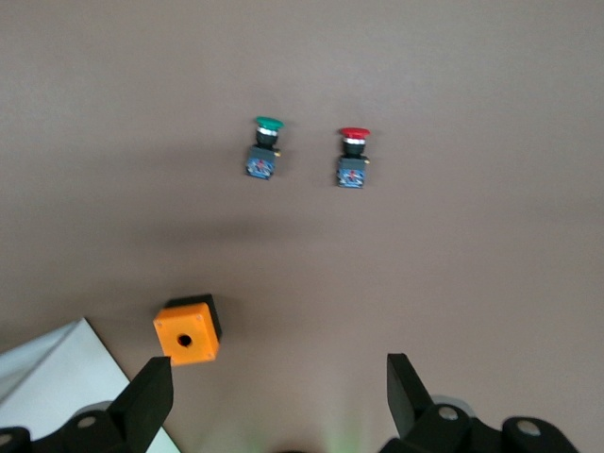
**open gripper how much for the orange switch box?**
91 millimeters.

